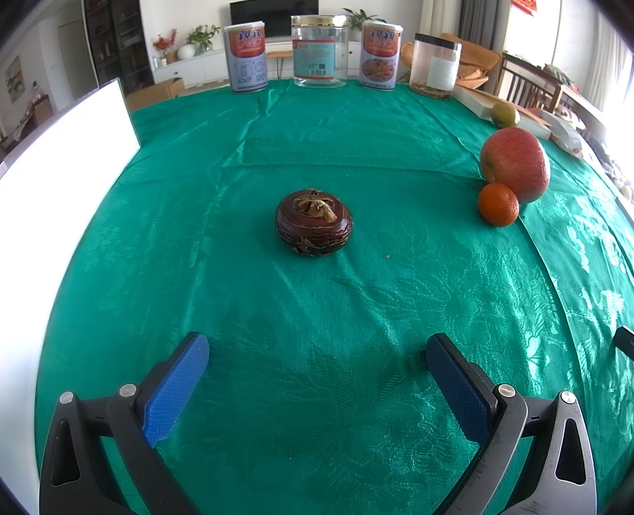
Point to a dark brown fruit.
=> (314, 221)
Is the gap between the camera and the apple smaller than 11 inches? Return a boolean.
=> true
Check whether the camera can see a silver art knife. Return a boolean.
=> false
